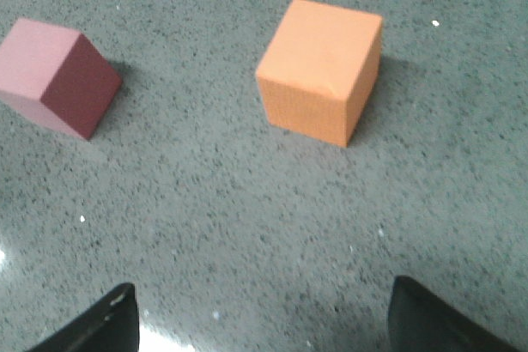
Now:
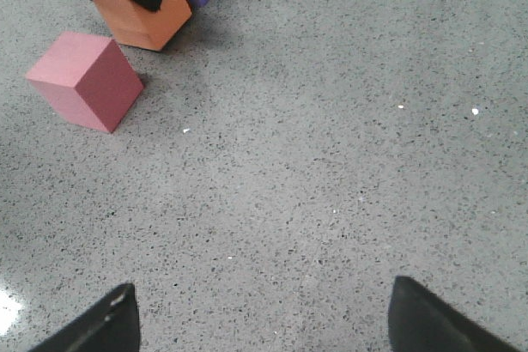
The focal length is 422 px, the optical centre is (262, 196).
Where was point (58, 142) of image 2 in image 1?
[26, 150]
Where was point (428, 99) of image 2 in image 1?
[455, 110]
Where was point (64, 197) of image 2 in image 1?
[40, 221]
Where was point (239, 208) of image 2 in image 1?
[241, 240]
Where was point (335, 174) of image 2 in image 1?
[349, 203]
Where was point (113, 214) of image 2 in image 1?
[98, 243]
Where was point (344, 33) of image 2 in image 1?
hidden
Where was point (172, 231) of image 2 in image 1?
[168, 267]
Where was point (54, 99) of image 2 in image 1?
[17, 104]
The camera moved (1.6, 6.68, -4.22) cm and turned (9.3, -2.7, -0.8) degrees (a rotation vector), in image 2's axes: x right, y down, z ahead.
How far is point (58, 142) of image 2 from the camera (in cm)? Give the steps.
Same point in image 1: (26, 150)
Lens distortion: small
With the camera's turn undone = (26, 150) rotated by (-9.3, 2.7, 0.8) degrees = (53, 216)
Parallax in y = 216 − 142 = 74 px
Pixels from centre = 216 − 196 = 20 px
Depth = (focal length × move down − pixels from centre × move ahead) / parallax = (422 × 6.68 − 20 × (-4.22)) / 74 = (2818.96 − (-84.4)) / 74 = 2903.36 / 74 = 39.2 cm
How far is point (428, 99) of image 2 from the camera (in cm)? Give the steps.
Same point in image 1: (455, 110)
Lens distortion: small
With the camera's turn undone = (455, 110) rotated by (-9.3, 2.7, 0.8) degrees = (476, 181)
Parallax in y = 181 − 99 = 82 px
Pixels from centre = 181 − 196 = -15 px
Depth = (focal length × move down − pixels from centre × move ahead) / parallax = (422 × 6.68 − (-15) × (-4.22)) / 82 = (2818.96 − 63.3) / 82 = 2755.66 / 82 = 33.6 cm
